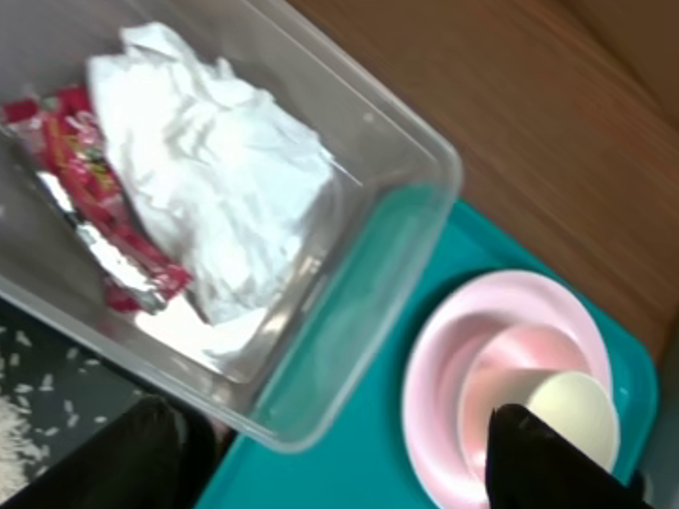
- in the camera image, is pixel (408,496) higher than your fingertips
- No.
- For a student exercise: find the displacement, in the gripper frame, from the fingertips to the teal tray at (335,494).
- Right: 0 millimetres, down: 276 millimetres, forward: 210 millimetres.
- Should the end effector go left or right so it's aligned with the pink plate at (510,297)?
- Right.
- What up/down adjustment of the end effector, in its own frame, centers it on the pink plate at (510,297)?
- Down: 185 millimetres.
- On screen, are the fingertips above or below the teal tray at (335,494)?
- Above.
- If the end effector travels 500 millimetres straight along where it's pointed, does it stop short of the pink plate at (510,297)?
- No.
